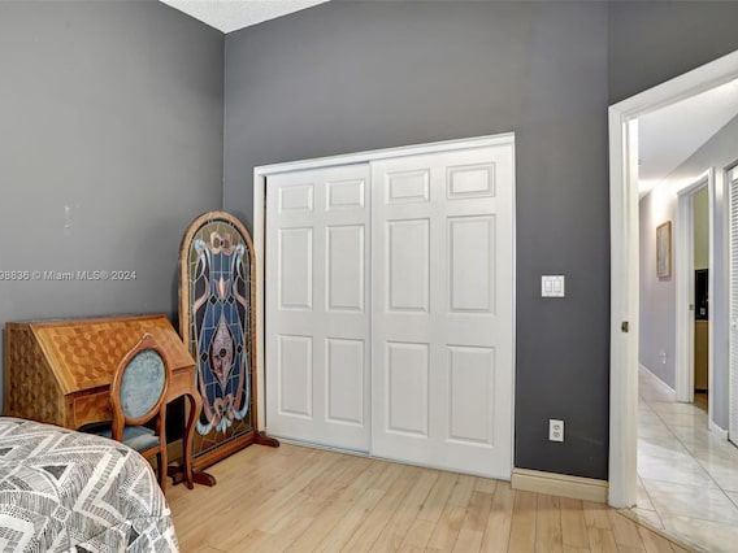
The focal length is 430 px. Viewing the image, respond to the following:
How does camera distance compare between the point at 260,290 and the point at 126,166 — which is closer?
the point at 126,166

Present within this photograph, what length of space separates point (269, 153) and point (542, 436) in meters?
2.61

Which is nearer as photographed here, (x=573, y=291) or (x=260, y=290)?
(x=573, y=291)

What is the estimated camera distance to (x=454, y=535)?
1964 millimetres

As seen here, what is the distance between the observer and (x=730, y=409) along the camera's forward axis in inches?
121

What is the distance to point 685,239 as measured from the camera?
4329 millimetres

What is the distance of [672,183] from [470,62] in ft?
11.7

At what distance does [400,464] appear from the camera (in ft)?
9.06

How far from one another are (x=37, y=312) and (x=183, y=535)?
1.37 meters

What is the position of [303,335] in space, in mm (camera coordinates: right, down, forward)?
(-472, 429, 3160)

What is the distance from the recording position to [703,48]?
1.77 m

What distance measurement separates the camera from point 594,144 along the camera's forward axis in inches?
88.7

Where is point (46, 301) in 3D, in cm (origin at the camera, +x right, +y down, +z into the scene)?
(-170, 13, 236)

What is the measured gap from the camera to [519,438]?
7.92 feet

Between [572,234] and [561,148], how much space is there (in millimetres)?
474

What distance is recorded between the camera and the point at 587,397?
7.41ft

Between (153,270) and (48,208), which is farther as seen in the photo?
(153,270)

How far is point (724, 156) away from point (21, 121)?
4696 mm

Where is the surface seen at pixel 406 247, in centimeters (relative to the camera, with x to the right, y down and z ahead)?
(24, -19, 277)

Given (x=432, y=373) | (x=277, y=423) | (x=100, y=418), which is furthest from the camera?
(x=277, y=423)

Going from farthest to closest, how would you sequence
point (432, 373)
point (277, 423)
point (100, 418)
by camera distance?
point (277, 423), point (432, 373), point (100, 418)

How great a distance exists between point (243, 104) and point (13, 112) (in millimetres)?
1452

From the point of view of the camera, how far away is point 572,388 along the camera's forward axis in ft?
7.53
